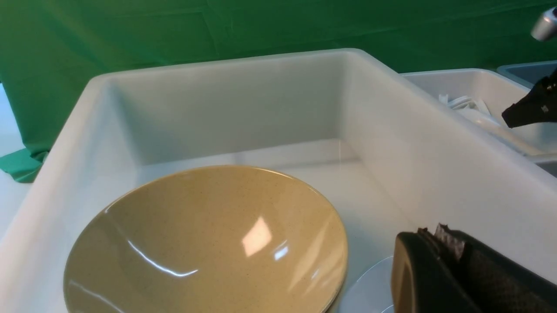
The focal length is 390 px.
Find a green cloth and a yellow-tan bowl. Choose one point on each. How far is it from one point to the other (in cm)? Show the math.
Green cloth: pixel (173, 34), depth ≈ 59.0 cm
Yellow-tan bowl: pixel (208, 243), depth ≈ 41.2 cm
Gap in the image plane ≈ 28.8 cm
Depth gap = 59.0 − 41.2 = 17.8 cm
Straight-line distance = √(gap in the image plane² + depth gap²) = √(28.8² + 17.8²) = 33.9 cm
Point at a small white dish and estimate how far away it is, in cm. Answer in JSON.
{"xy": [370, 291], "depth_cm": 38.3}
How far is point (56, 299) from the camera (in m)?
0.289
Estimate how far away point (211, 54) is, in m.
0.617
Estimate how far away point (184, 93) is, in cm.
57.0
